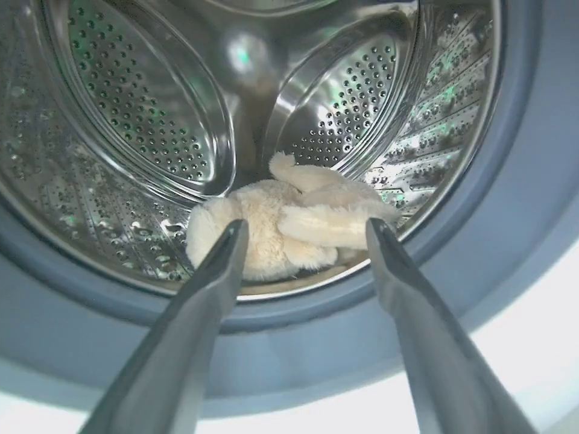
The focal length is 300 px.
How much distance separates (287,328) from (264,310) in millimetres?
26

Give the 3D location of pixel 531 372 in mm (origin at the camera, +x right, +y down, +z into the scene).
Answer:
(178, 116, 198)

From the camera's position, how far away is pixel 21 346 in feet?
0.476

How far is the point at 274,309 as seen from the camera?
0.248m

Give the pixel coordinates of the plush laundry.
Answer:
[289,223]

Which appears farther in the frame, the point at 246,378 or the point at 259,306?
the point at 259,306

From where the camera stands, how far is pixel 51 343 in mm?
158

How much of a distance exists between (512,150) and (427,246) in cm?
8.9

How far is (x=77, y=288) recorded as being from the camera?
195 millimetres

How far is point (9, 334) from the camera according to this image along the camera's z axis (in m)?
0.143

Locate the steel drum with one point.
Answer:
(132, 108)

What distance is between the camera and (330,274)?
26.5 centimetres

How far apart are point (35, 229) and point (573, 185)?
302 mm

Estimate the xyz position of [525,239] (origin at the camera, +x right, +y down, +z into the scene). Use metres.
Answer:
(0.132, 0.013, 0.152)

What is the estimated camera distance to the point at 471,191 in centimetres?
19.3

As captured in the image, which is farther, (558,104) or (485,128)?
(485,128)

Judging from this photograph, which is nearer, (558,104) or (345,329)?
(558,104)

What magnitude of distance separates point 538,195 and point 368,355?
0.141 m

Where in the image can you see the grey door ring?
(512,180)

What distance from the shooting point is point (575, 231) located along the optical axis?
5.23 inches
